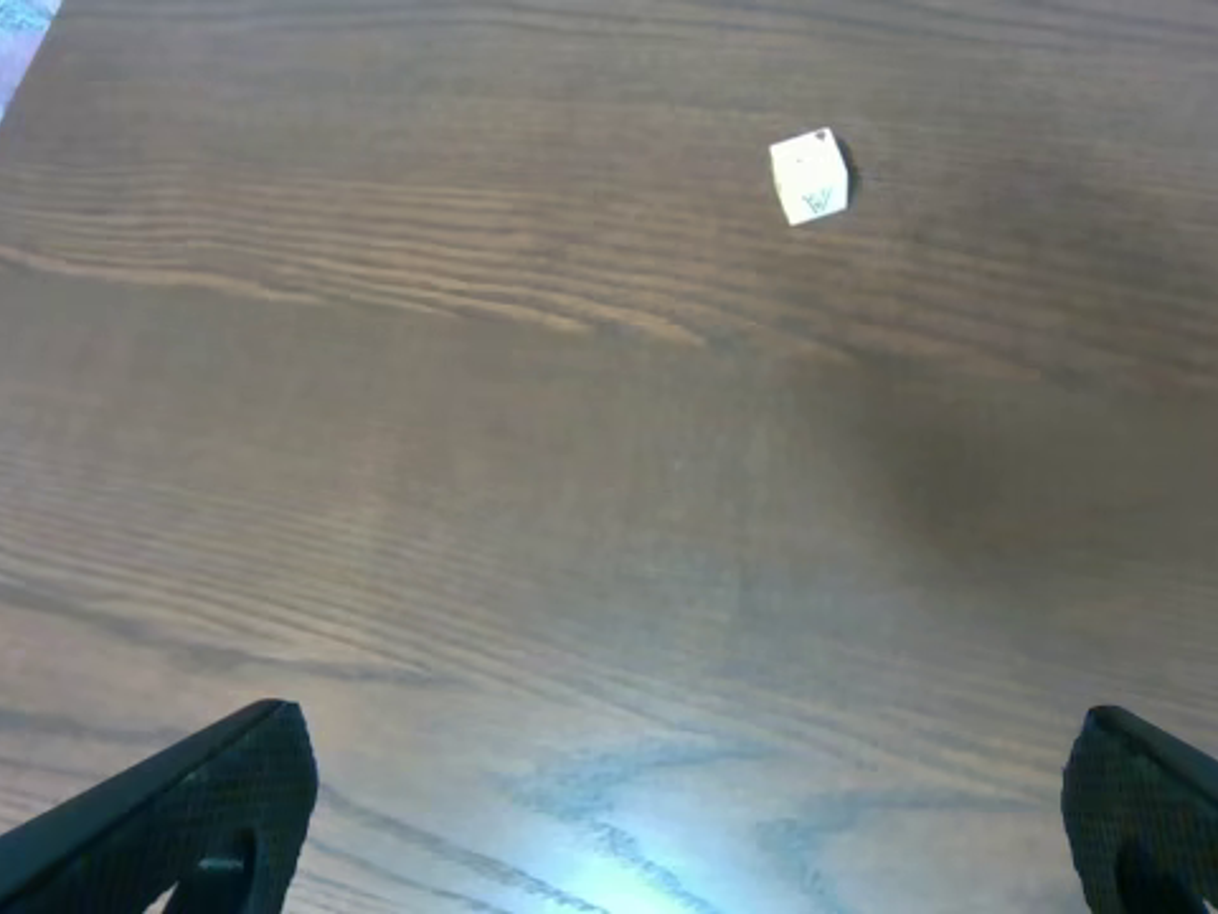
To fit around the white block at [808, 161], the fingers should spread 1.3 inches.
